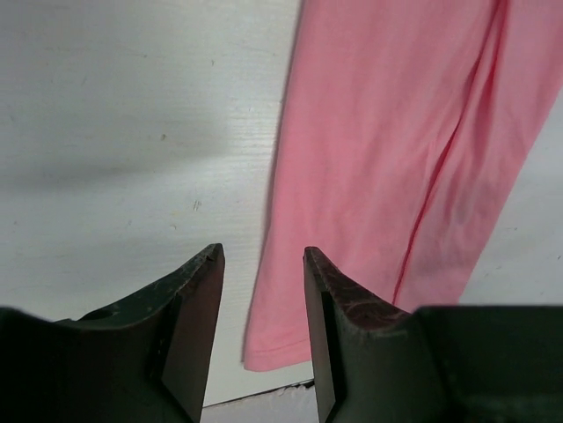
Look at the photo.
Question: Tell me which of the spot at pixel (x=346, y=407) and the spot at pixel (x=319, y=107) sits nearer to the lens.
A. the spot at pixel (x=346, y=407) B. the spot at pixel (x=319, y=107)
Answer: A

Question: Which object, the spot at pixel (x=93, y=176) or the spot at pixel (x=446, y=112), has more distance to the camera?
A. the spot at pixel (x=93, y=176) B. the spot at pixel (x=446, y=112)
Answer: B

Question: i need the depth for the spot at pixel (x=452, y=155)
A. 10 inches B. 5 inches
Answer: A

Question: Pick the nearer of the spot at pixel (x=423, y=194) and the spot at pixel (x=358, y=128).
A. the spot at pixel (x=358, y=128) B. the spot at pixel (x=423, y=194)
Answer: A

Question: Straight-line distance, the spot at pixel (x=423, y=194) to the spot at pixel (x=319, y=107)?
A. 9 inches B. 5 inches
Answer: B

